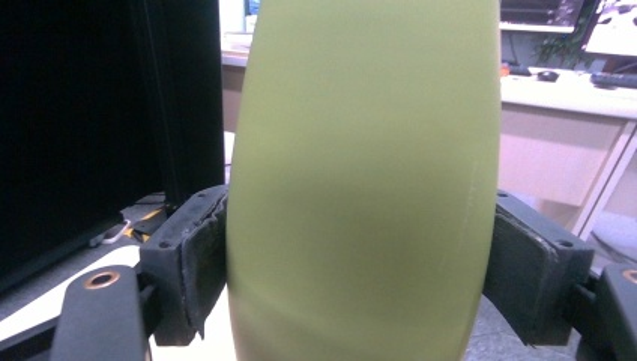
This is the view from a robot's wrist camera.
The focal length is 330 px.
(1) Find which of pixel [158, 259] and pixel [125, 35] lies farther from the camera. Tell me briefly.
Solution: Pixel [125, 35], it's more distant.
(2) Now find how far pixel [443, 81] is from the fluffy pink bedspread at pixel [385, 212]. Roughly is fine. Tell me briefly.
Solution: I don't see the fluffy pink bedspread anywhere in the frame.
